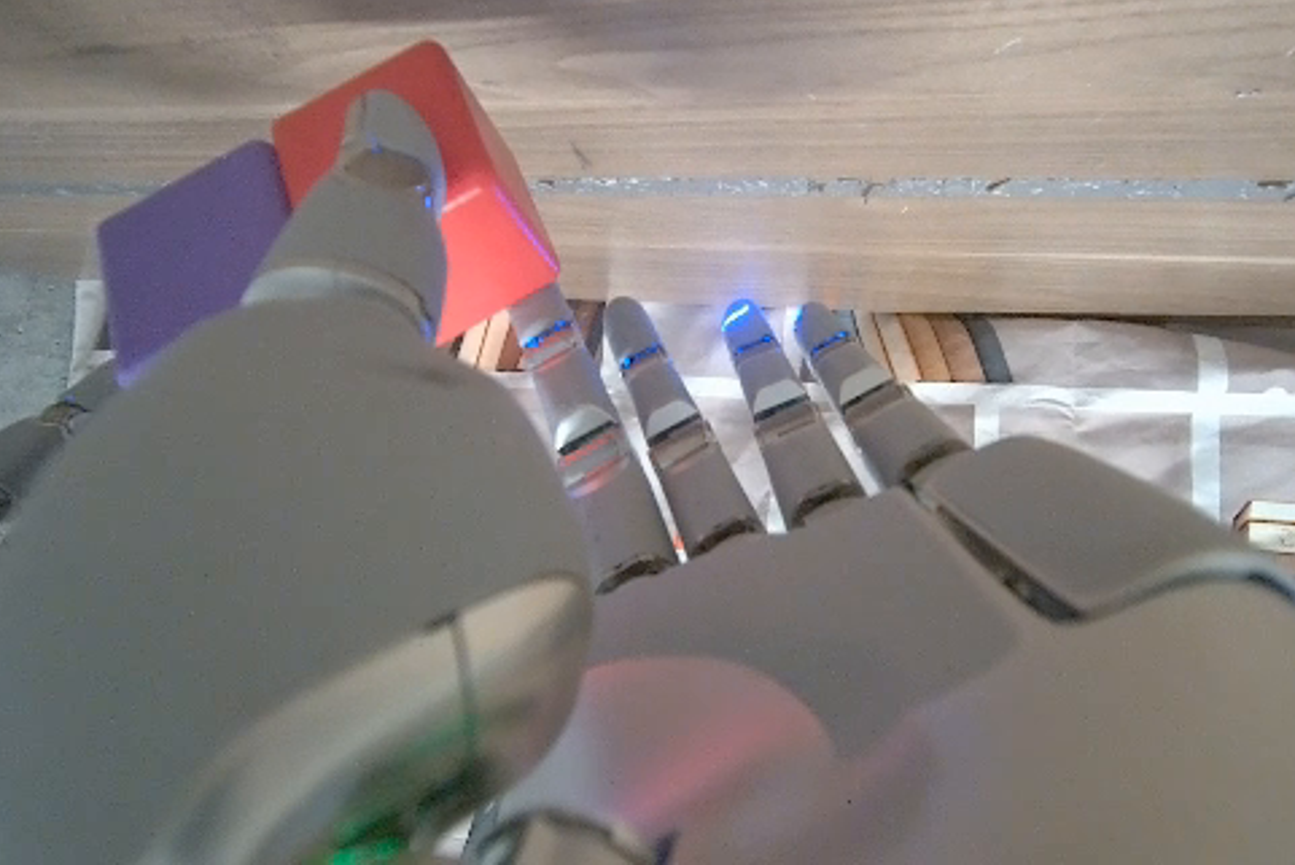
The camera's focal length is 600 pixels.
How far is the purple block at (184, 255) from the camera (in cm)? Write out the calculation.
Actual size ≈ 3.8 cm
Edges: (106, 300), (287, 198)
Size in the image = √((287 − 106)² + (300 − 198)²) = 208 px
Depth = focal length × actual size ÷ size in the image = 600 × 3.8 ÷ 208 = 11.0 cm
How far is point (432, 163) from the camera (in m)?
0.109
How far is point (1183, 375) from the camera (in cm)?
45.8
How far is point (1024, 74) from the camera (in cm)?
19.7
